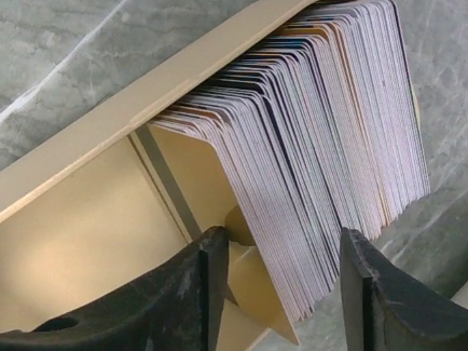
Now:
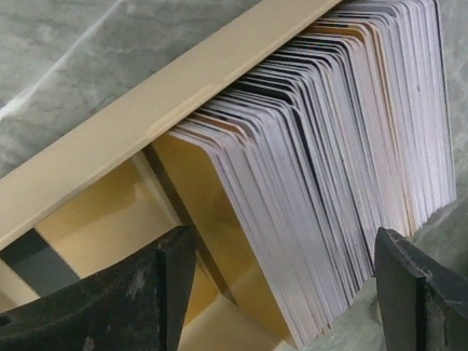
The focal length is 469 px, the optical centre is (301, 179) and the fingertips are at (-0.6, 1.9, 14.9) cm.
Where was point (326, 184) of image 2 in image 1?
[299, 169]
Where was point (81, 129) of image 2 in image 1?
[79, 122]
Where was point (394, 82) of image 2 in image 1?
[358, 77]
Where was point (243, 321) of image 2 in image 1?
[237, 314]
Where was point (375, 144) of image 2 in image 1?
[345, 134]
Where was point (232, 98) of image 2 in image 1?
[210, 93]
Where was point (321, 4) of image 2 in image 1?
[290, 8]
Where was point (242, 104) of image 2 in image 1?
[218, 96]
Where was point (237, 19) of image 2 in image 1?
[219, 26]
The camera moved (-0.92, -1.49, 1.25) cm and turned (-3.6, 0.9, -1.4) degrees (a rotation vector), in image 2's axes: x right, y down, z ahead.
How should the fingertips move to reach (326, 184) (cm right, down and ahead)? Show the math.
In image 1: (299, 169)
Lens distortion: small
Corrected for the turn = (299, 169) rotated by (3.6, -0.9, 1.4) degrees = (292, 139)
Shift in y = 139 - 184 = -45 px
Pixels from centre = 139 - 179 = -40 px
Depth = (focal length · move down - pixels from centre · move ahead) / shift = (469 · (-1.49) - (-40) · 1.25) / (-45) = (-698.81 - (-50)) / (-45) = -648.81 / (-45) = 14.4 cm
Right of the camera = (x - centre x) · depth / focal length = (326 - 301) · 14.4 / 469 = 0.8 cm
Down from the camera = (y - centre y) · depth / focal length = (184 - 179) · 14.4 / 469 = 0.2 cm
Offset = (right, down, depth) - fingertips = (0.8, 0.2, 14.4) - (-0.6, 1.9, 14.9) = (1.4, -1.7, -0.5) cm
If I closed now, would that point be between the fingertips? maybe
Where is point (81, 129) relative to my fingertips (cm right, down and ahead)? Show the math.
In image 1: (79, 122)
Lens distortion: small
Corrected for the turn = (79, 122) rotated by (3.6, -0.9, 1.4) degrees = (69, 86)
Shift in y = 86 - 129 = -43 px
Pixels from centre = 86 - 179 = -93 px
Depth = (focal length · move down - pixels from centre · move ahead) / shift = (469 · (-1.49) - (-93) · 1.25) / (-43) = (-698.81 - (-116.25)) / (-43) = -582.56 / (-43) = 13.5 cm
Right of the camera = (x - centre x) · depth / focal length = (81 - 301) · 13.5 / 469 = -6.3 cm
Down from the camera = (y - centre y) · depth / focal length = (129 - 179) · 13.5 / 469 = -1.4 cm
Offset = (right, down, depth) - fingertips = (-6.3, -1.4, 13.5) - (-0.6, 1.9, 14.9) = (-5.7, -3.3, -1.4) cm
If I closed now, would that point be between the fingertips? no
